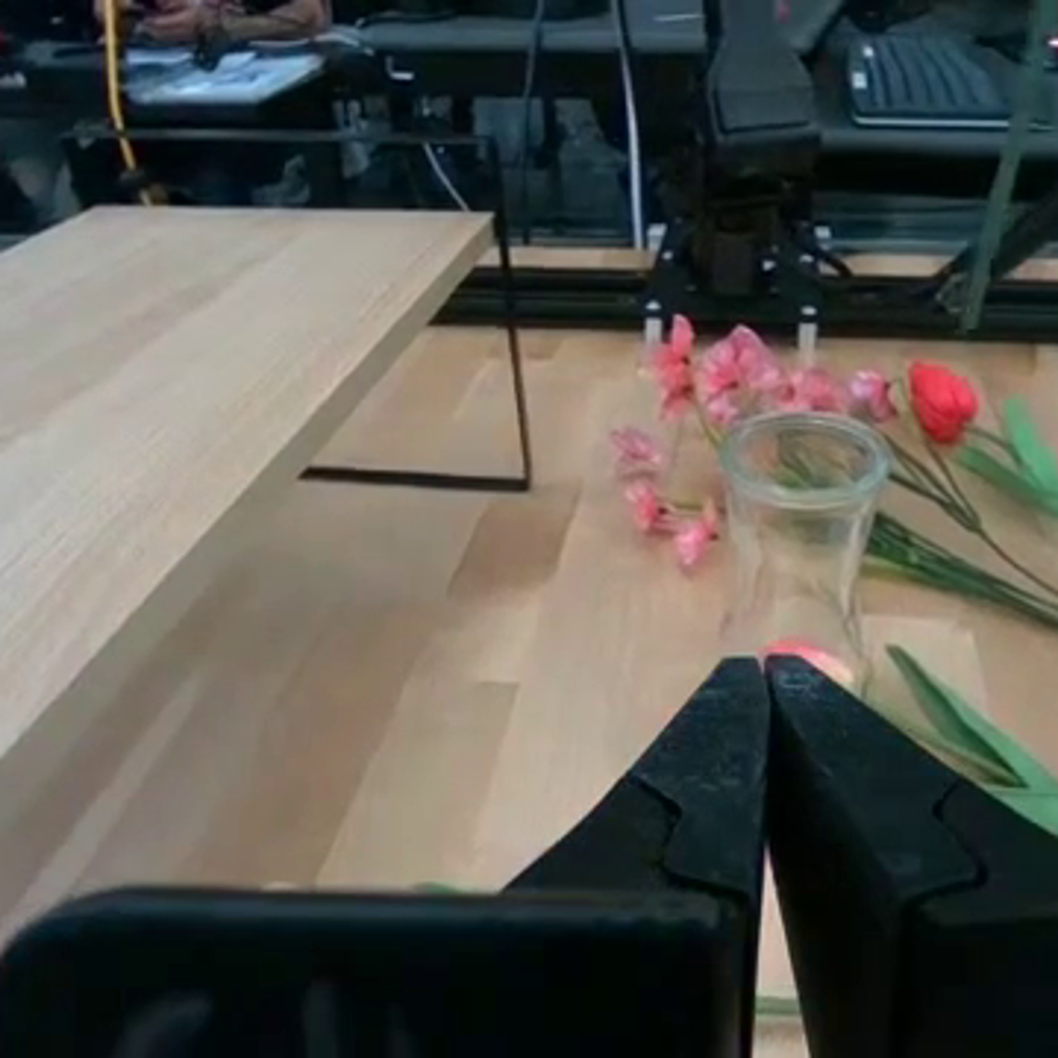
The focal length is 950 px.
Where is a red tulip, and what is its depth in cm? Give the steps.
Location: (941, 386)
Opposite edges: (943, 368), (943, 442)
Size in the image = 442 - 368 = 74 px
Actual size ≈ 4.3 cm
Distance = focal length × actual size / size in the image = 950 × 4.3 / 74 = 55.2 cm
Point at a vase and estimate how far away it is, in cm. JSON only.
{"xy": [803, 459], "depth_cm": 26.8}
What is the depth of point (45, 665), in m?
0.185
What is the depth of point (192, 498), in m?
0.235
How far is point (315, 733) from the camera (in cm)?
36.8
